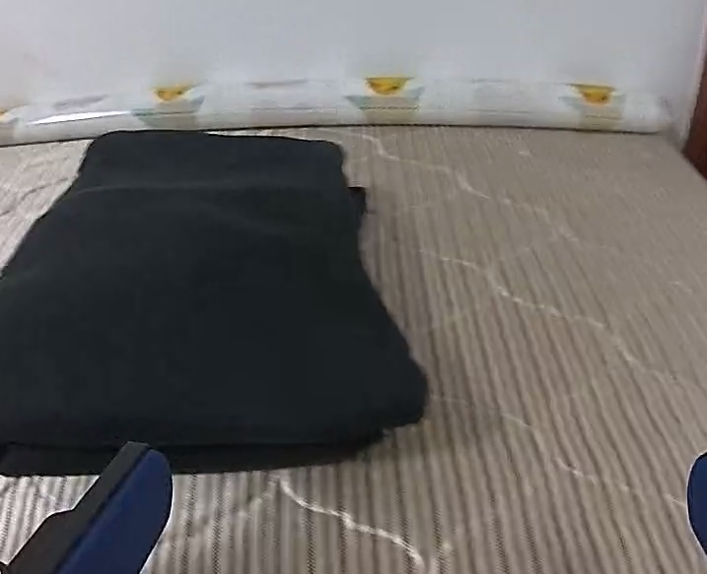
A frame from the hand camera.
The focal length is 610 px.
Q: What's the depth to the spot at pixel (222, 379)? Use centimetres. Answer in JSON.
A: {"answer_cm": 28.2}
Q: What's the depth to the spot at pixel (627, 296)? Use centimetres. Answer in JSON.
A: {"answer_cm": 41.1}
Q: Can you tell me whether the spot at pixel (600, 466) or the spot at pixel (582, 60) is closer to the camera? Answer in JSON.
A: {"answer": "spot at pixel (600, 466)"}
Q: How far is the spot at pixel (642, 398) from where the picture was taken? Use centimetres. Answer in JSON.
A: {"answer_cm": 33.2}
Q: Which one is deeper in the image, the spot at pixel (320, 408) or the spot at pixel (249, 48)? Answer in JSON.
A: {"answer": "spot at pixel (249, 48)"}
